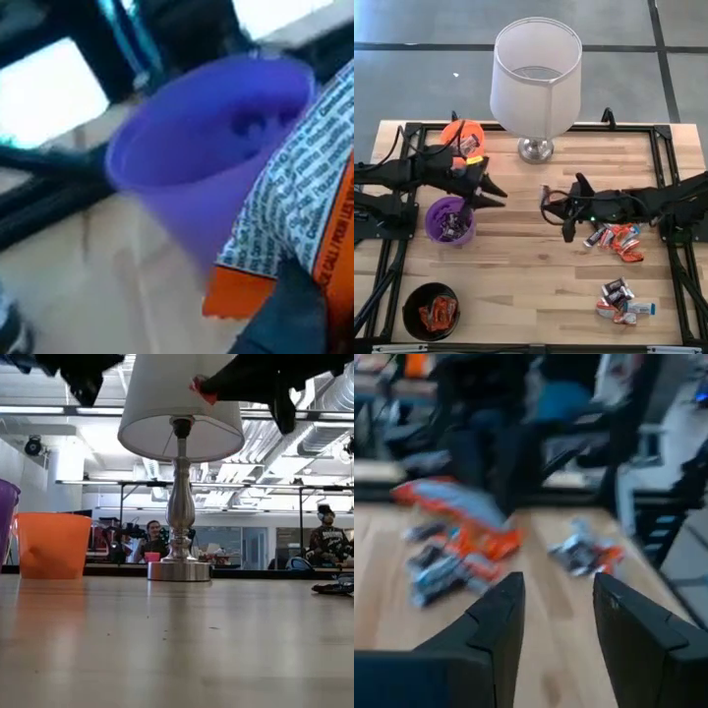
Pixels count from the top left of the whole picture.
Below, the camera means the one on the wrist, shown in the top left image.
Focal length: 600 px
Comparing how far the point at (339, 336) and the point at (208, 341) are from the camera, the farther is the point at (208, 341).
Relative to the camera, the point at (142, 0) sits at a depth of 0.508 metres.
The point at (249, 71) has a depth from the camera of 0.451 metres.
